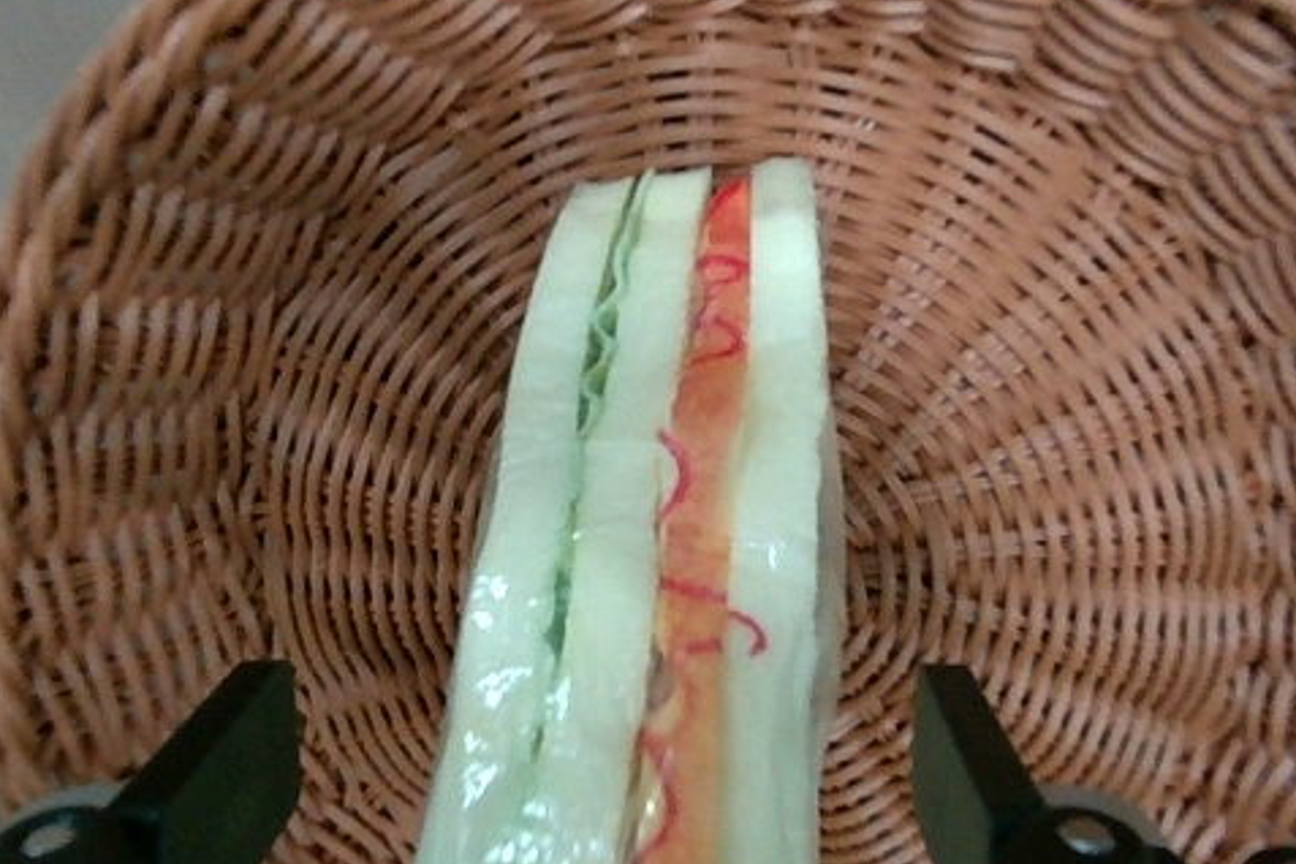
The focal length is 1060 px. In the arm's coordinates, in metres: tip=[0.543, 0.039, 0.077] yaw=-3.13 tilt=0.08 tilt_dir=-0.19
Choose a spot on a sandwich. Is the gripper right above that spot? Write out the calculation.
Sandwich: pixel (658, 574)
Where the gripper would land: (613, 680)
Error right in the picture ≈ 0.009 m
Error up in the picture ≈ 0.023 m
Picture right, in the arm's axes = (cos(yaw), sin(yaw)) = (cos(-3.13), sin(-3.13)) = (-1.000, -0.012)
Picture up, in the arm's axes = (-sin(yaw), cos(yaw)) = (0.012, -1.000)
Move = error right * picture right + error up * picture up = 0.009 * (-1.000, -0.012) + 0.023 * (0.012, -1.000) = (-0.009, -0.023) m
New position = tip + move = (0.543, 0.039) + (-0.009, -0.023) = (0.534, 0.016) m
Distance to move = sqrt((-0.009)^2 + (-0.023)^2) = 0.025 m
Lined up (within 0.02 m)? 0.025 >= 0.02, so no
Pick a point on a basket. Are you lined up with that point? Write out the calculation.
Basket: pixel (1120, 302)
Where the gripper would land: (613, 680)
Error right in the picture ≈ 0.093 m
Error up in the picture ≈ 0.053 m
Picture right, in the arm's axes = (cos(yaw), sin(yaw)) = (cos(-3.13), sin(-3.13)) = (-1.000, -0.012)
Picture up, in the arm's axes = (-sin(yaw), cos(yaw)) = (0.012, -1.000)
Move = error right * picture right + error up * picture up = 0.093 * (-1.000, -0.012) + 0.053 * (0.012, -1.000) = (-0.092, -0.054) m
New position = tip + move = (0.543, 0.039) + (-0.092, -0.054) = (0.451, -0.015) m
Distance to move = sqrt((-0.092)^2 + (-0.054)^2) = 0.107 m
Lined up (within 0.02 m)? 0.107 >= 0.02, so no
